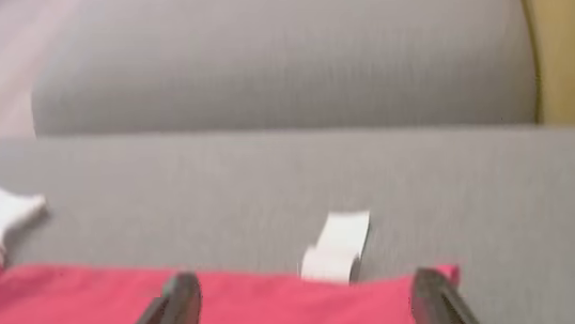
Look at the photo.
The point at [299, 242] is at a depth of 294 mm.
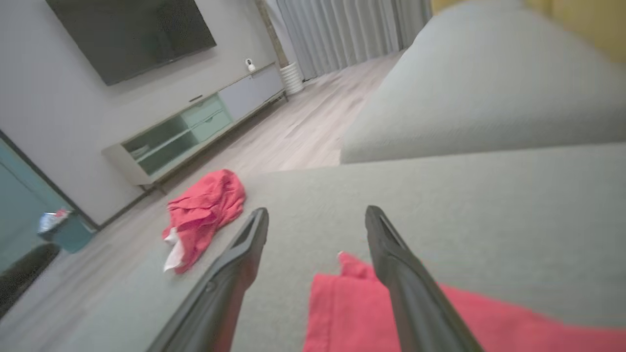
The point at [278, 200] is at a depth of 403 mm.
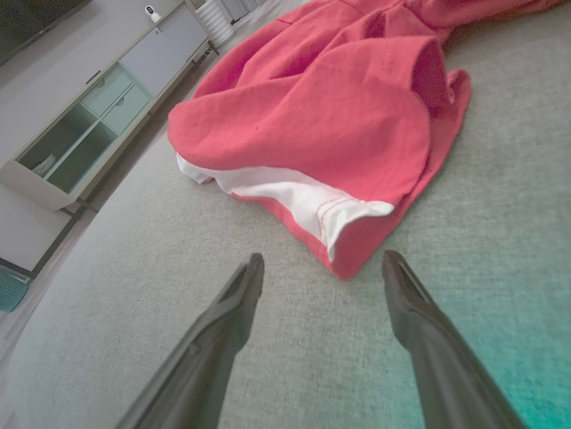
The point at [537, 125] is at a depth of 106 mm.
